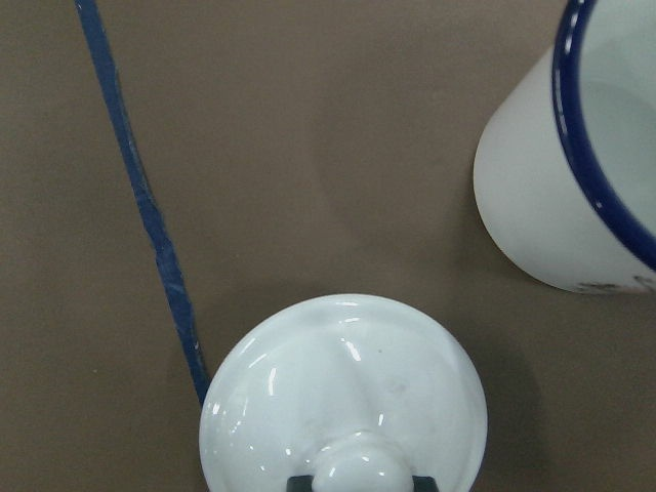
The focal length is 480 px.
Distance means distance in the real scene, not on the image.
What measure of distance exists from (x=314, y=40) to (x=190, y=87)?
0.202ft

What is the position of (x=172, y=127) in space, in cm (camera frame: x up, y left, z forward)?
(5.6, 7.2, 21.9)

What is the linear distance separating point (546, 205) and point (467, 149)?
0.267 feet

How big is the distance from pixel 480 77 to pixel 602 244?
4.74 inches

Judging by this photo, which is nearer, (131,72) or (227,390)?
(227,390)

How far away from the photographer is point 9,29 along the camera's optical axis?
0.739 feet

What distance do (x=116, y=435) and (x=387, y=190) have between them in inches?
6.29

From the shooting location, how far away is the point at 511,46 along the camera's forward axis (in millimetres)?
220

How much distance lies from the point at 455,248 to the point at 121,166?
155 millimetres

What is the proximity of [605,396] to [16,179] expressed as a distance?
27.8 centimetres

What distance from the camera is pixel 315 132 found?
21.7cm

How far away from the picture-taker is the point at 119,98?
0.724 feet

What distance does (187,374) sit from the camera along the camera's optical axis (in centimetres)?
20.8

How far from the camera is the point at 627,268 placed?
0.128 m

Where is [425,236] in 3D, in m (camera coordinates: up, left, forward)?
(0.006, -0.043, 0.212)

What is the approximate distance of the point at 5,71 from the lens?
223mm

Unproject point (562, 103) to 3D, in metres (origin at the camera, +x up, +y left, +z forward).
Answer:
(0.035, -0.057, 0.115)

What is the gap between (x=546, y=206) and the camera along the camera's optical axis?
0.141m

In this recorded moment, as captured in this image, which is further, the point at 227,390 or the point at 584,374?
the point at 584,374

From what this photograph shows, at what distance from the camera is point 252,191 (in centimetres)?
21.5

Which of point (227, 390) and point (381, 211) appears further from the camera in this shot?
point (381, 211)
